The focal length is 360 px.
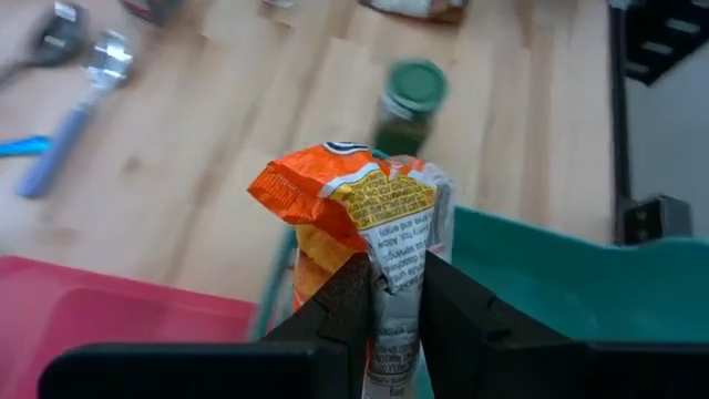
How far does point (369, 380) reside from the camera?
94mm

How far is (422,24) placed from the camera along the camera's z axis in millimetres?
408

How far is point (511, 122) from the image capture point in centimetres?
37.5

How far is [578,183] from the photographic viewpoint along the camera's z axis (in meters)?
0.358

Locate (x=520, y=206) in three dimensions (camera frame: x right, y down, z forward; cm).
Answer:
(15.5, 0.3, 34.1)

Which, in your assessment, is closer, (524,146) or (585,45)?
(524,146)

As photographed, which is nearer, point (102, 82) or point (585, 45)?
point (102, 82)

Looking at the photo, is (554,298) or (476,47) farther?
(476,47)

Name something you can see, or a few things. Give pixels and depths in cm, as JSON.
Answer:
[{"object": "snack bag", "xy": [396, 272], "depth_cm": 8.8}]

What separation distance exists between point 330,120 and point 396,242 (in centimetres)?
27.9

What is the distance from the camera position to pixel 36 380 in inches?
9.91

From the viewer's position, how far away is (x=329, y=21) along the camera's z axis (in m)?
0.395

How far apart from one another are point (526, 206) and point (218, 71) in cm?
32.9

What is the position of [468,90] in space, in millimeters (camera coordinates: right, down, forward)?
(118, -121, 383)

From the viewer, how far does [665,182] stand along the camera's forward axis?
38.3 centimetres

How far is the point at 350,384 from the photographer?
6.1 cm

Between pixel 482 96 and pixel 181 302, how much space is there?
1.139ft

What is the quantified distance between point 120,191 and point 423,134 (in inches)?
10.16
